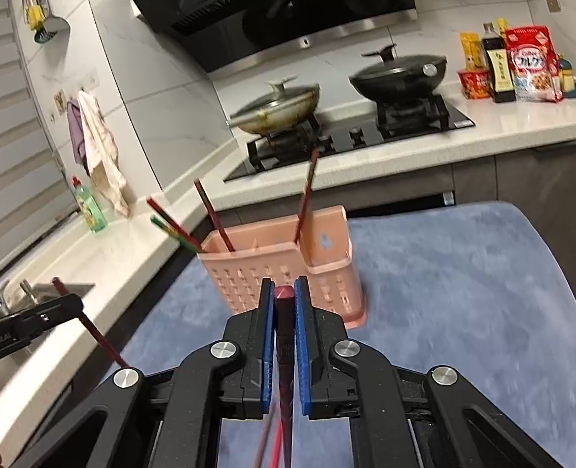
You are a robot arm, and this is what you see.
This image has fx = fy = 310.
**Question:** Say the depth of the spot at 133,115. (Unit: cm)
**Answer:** 82.1 centimeters

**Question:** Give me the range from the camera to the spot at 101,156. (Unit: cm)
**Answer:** 85.1 centimeters

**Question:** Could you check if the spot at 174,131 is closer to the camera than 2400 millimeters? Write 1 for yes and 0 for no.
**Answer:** 1

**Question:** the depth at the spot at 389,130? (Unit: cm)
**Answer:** 85.1 centimeters

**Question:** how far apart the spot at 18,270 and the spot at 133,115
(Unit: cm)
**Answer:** 66.6 centimeters

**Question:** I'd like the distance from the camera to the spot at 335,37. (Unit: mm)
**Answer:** 1008 millimeters

